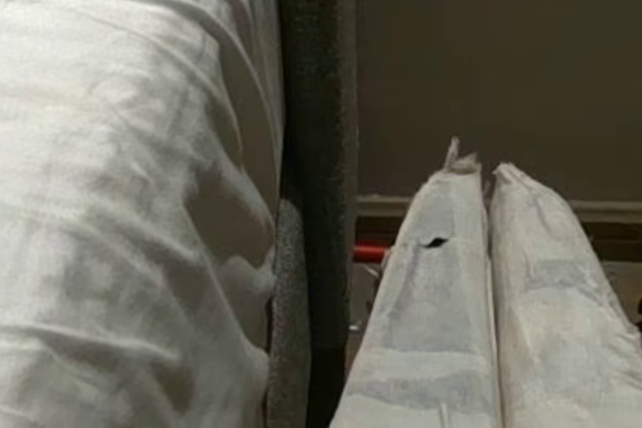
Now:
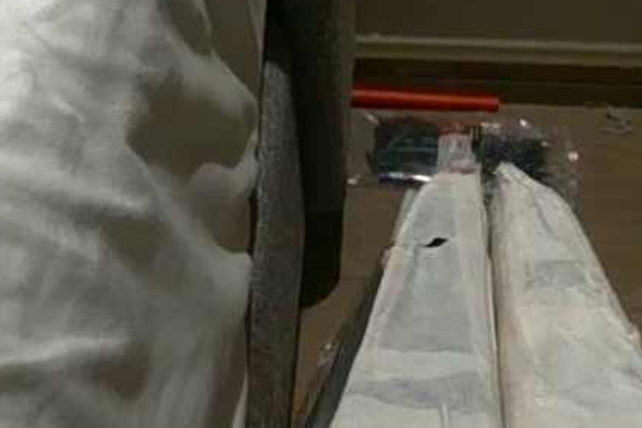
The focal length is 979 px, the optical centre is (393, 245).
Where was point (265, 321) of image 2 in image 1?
[277, 420]
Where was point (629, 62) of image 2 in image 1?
[608, 218]
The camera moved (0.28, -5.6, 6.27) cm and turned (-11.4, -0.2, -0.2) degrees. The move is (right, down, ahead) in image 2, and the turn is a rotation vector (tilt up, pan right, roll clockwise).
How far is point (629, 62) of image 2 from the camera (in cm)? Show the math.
Match in image 1: (608, 218)
Lens distortion: small
Without the rotation = (608, 218) rotated by (11.4, 0.2, 0.2) degrees = (618, 20)
Shift in y = 20 − 62 = -42 px
Pixels from centre = 20 − 245 = -225 px
Depth = (focal length × move down − pixels from centre × move ahead) / shift = (979 × (-5.6) − (-225) × 6.27) / (-42) = (-5482.4 − (-1410.75)) / (-42) = -4071.65 / (-42) = 96.9 cm
